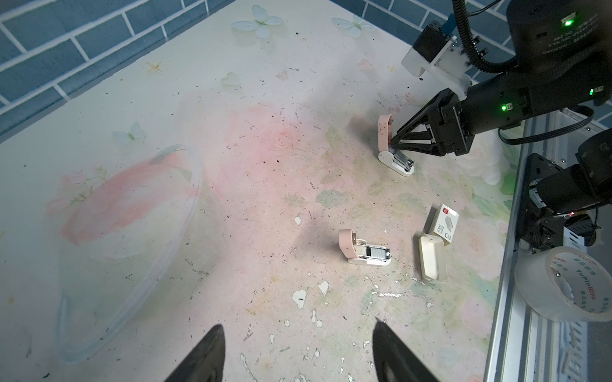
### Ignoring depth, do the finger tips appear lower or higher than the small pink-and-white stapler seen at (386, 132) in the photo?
In the photo, the finger tips appear lower than the small pink-and-white stapler seen at (386, 132).

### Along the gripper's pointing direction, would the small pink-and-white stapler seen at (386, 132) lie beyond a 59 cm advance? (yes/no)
No.

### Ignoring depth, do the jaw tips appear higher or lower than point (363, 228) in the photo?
In the photo, the jaw tips appear lower than point (363, 228).

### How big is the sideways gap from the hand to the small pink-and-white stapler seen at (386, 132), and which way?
Close to 14.4 cm to the right.

